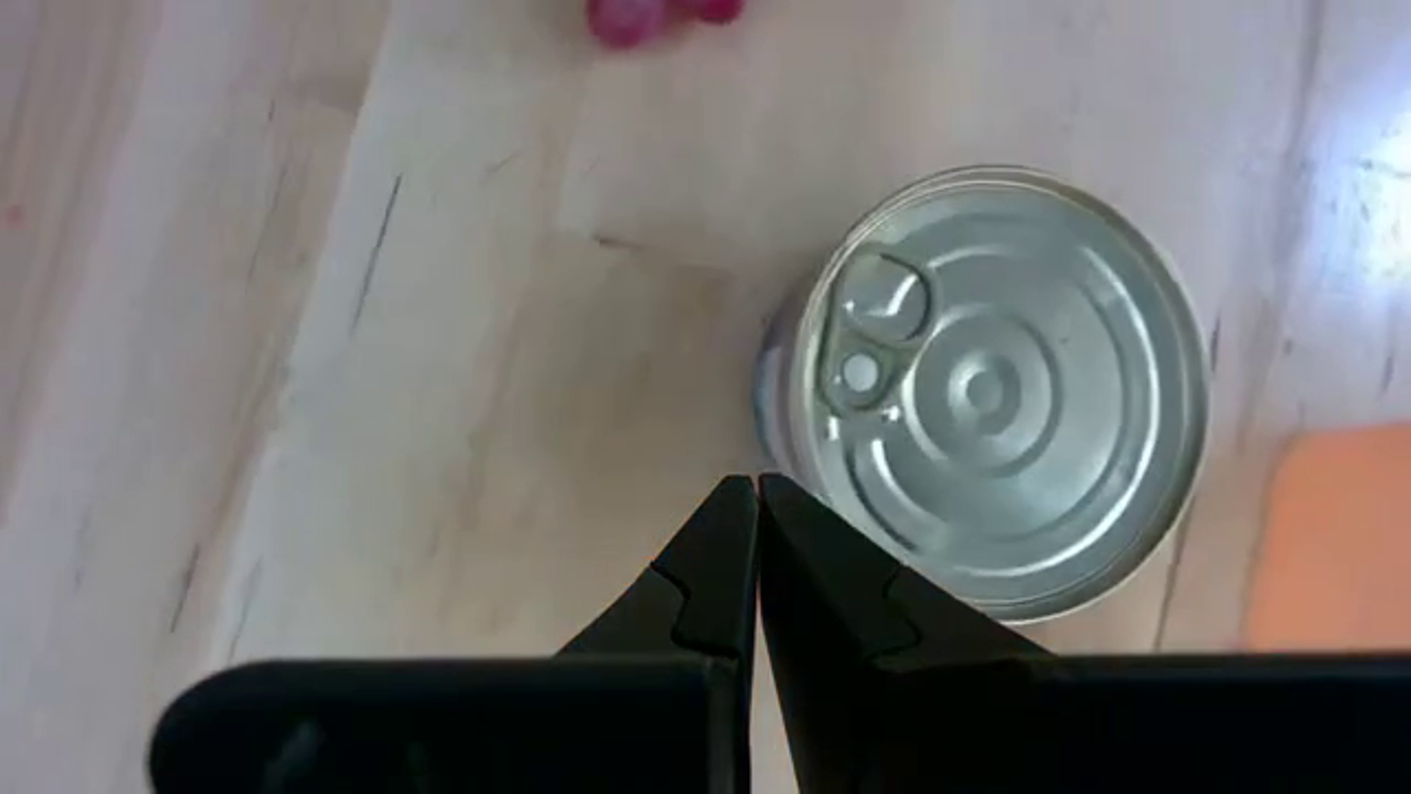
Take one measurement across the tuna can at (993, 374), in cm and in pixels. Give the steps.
Physical size ≈ 8.4 cm
Edges: (833, 252), (1180, 517)
Apparent size = √((1180 − 833)² + (517 − 252)²) = 437 px
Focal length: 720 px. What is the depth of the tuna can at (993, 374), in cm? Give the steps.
Distance from the camera = focal length × physical size / apparent size = 720 × 8.4 / 437 = 13.8 cm
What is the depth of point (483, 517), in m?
0.159
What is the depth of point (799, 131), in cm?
17.4
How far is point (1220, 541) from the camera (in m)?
0.188
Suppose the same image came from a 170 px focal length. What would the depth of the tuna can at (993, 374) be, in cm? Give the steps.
Distance from the camera = focal length × physical size / apparent size = 170 × 8.4 / 437 = 3.3 cm
